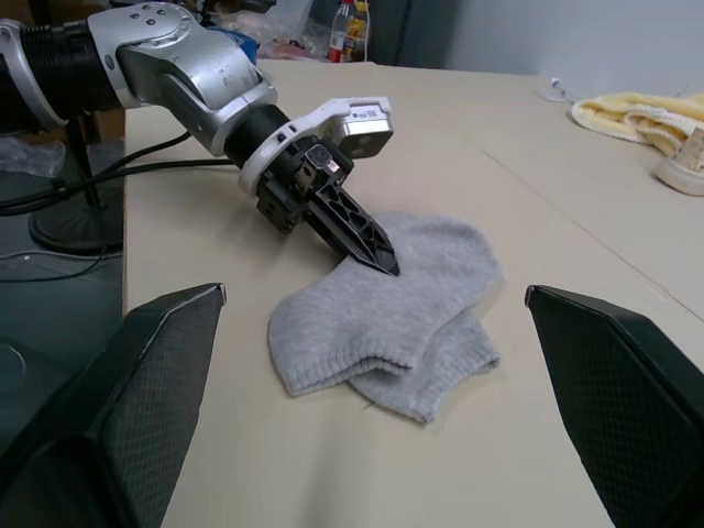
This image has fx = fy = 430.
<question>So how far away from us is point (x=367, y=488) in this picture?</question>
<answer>Roughly 0.185m from the viewpoint.</answer>
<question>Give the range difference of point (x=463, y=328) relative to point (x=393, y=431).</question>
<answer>Roughly 0.051m farther from the camera.</answer>
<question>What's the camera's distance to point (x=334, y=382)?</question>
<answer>It's roughly 0.220m from the lens.</answer>
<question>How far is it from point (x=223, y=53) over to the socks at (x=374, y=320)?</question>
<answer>I'd say 0.181m.</answer>
